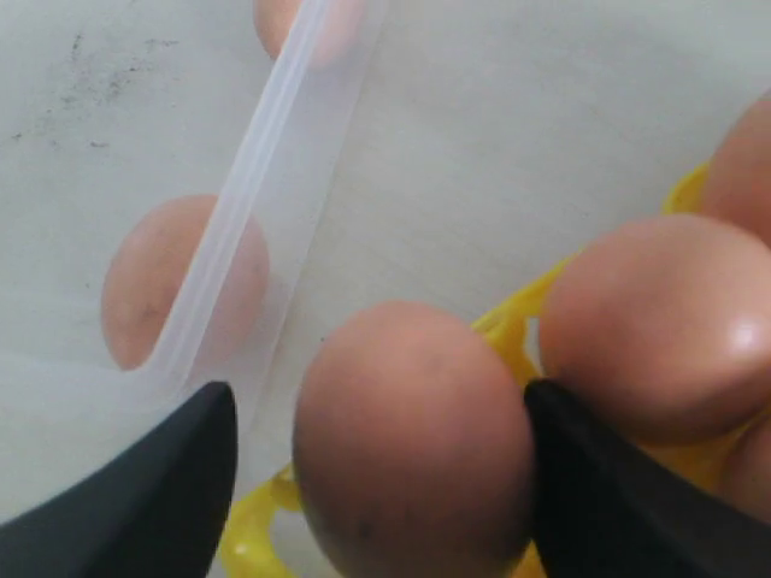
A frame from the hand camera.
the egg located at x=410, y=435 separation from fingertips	30 mm
